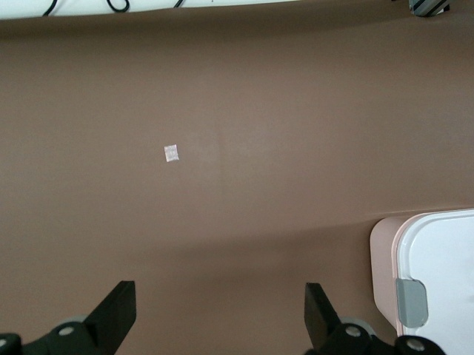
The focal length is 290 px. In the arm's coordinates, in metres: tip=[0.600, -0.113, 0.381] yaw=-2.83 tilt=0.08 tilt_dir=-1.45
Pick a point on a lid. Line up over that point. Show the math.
Lid: pixel (435, 251)
Spot straight below the gripper: (231, 210)
Offset right in the picture ≈ 0.290 m
Offset up in the picture ≈ -0.047 m
Picture right, in the arm's axes = (cos(yaw), sin(yaw)) = (cos(-2.83), sin(-2.83)) = (-0.952, -0.307)
Picture up, in the arm's axes = (-sin(yaw), cos(yaw)) = (0.307, -0.952)
Move = offset right × picture right + offset up × picture up = 0.290 × (-0.952, -0.307) + (-0.047) × (0.307, -0.952) = (-0.291, -0.044) m
Target = tip + move = (0.600, -0.113) + (-0.291, -0.044) = (0.309, -0.157) m
Length of the move = √((-0.291)² + (-0.044)²) = 0.294 m
Already lined up (within 0.02 m)? 0.294 ≥ 0.02, so no
